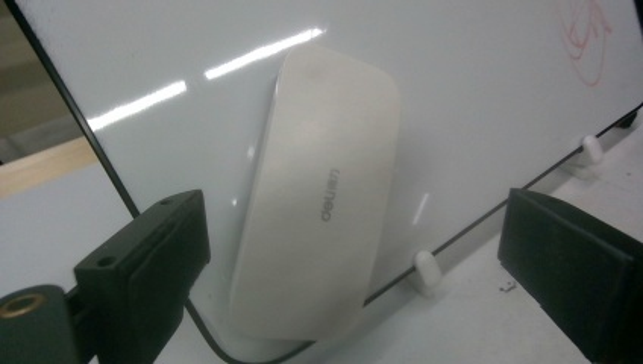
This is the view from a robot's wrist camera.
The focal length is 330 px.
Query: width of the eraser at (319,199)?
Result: Something like 6.0 cm.
